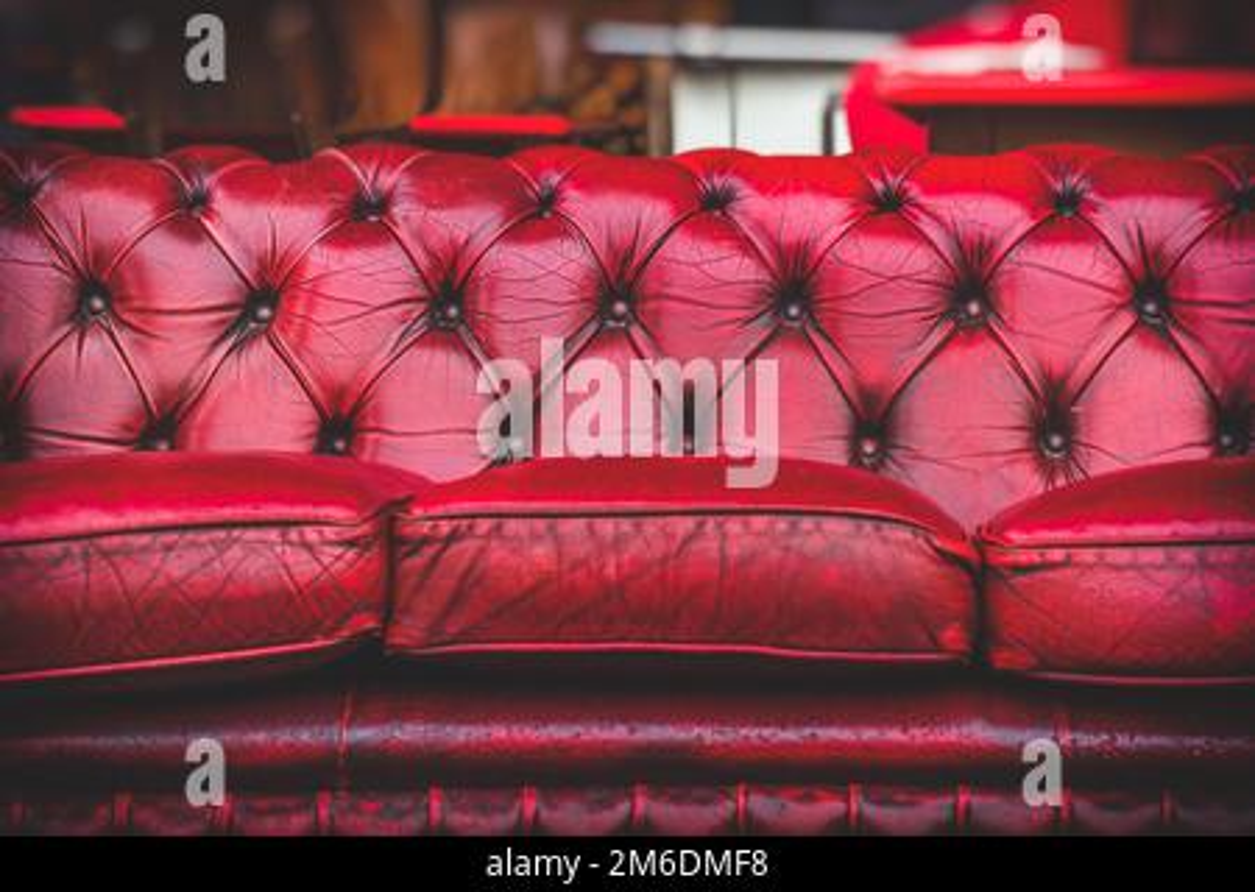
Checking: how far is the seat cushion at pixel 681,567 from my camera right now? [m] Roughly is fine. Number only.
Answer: 1.8
